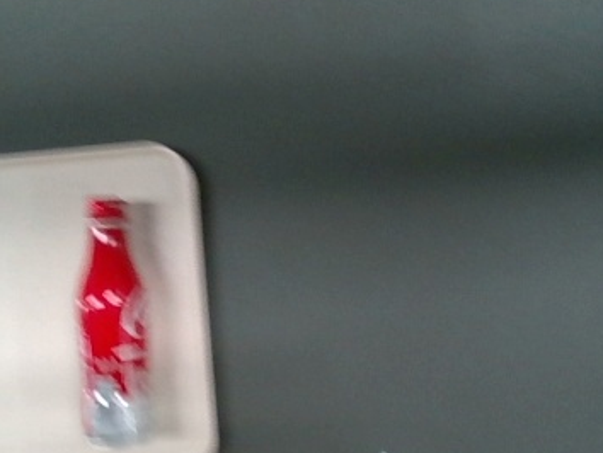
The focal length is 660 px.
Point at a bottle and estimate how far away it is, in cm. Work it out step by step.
Position in the image: (111, 298)
Endpoints: (107, 197), (117, 446)
Span in the image = √((117 - 107)² + (446 - 197)²) = 249 px
Physical span ≈ 19.8 cm
Depth = focal length × physical span / span in the image = 660 × 19.8 / 249 = 52.5 cm
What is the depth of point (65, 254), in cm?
54.1
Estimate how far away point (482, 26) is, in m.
0.481
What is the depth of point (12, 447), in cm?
55.7
